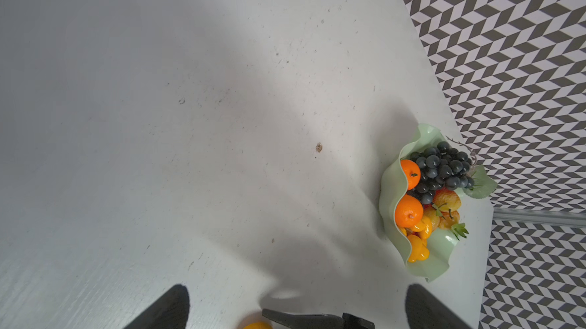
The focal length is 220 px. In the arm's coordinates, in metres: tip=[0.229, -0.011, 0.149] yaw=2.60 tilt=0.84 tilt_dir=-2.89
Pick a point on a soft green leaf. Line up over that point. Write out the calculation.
Soft green leaf: at (485, 185)
Where the gripper would land: (194, 235)
Gap right in the image ~ 0.424 m
Gap up in the image ~ 0.043 m
Image right, in the arm's axes = (cos(yaw), sin(yaw)) = (cos(2.60), sin(2.60)) = (-0.857, 0.516)
Image up, in the arm's axes = (-sin(yaw), cos(yaw)) = (-0.516, -0.857)
Move = gap right * image right + gap up * image up = 0.424 * (-0.857, 0.516) + 0.043 * (-0.516, -0.857) = (-0.386, 0.182) m
Target = tip + move = (0.229, -0.011) + (-0.386, 0.182) = (-0.157, 0.171) m
Length of the move = sqrt((-0.386)**2 + 0.182**2) = 0.427 m
Already lined up (within 0.02 m)? 0.427 >= 0.02, so no
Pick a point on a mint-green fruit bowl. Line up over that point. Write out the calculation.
Mint-green fruit bowl: at (430, 268)
Where the gripper would land: (194, 235)
Gap right in the image ~ 0.348 m
Gap up in the image ~ -0.084 m
Image right, in the arm's axes = (cos(yaw), sin(yaw)) = (cos(2.60), sin(2.60)) = (-0.857, 0.516)
Image up, in the arm's axes = (-sin(yaw), cos(yaw)) = (-0.516, -0.857)
Move = gap right * image right + gap up * image up = 0.348 * (-0.857, 0.516) + (-0.084) * (-0.516, -0.857) = (-0.255, 0.252) m
Target = tip + move = (0.229, -0.011) + (-0.255, 0.252) = (-0.026, 0.241) m
Length of the move = sqrt((-0.255)**2 + 0.252**2) = 0.359 m
Already lined up (within 0.02 m)? 0.359 >= 0.02, so no
